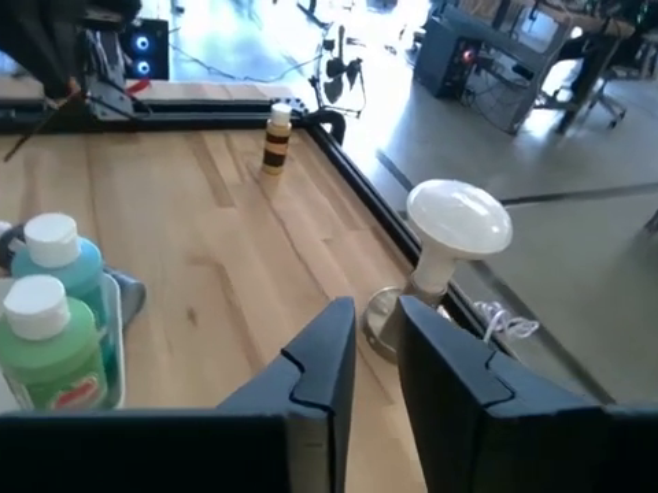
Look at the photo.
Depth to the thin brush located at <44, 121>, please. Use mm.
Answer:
about 615 millimetres
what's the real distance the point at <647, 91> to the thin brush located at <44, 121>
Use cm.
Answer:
about 601.2 centimetres
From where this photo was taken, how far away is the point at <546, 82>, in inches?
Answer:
about 130.0 inches
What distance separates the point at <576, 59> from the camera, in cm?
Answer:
about 315.8 centimetres
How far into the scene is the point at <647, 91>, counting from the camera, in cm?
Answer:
about 484.9 centimetres
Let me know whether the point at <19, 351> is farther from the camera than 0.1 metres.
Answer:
yes
